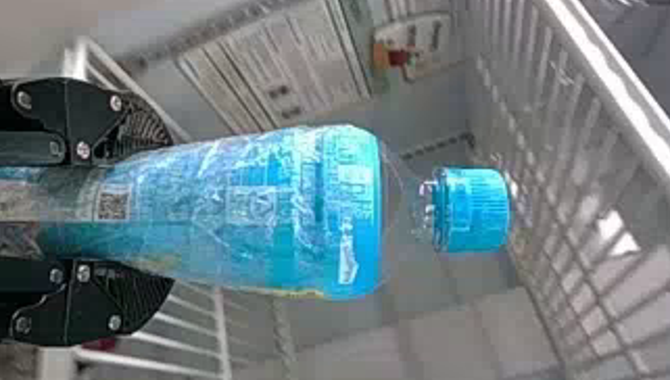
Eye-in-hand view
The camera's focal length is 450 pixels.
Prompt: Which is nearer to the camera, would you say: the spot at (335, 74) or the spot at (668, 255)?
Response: the spot at (668, 255)

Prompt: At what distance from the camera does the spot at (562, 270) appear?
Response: 36.2 centimetres

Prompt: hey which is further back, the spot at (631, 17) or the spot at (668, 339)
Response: the spot at (631, 17)

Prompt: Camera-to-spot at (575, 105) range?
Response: 24.0 centimetres

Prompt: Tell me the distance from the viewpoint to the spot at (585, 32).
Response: 21.5 centimetres

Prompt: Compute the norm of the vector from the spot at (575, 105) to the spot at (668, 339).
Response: 12.6 centimetres

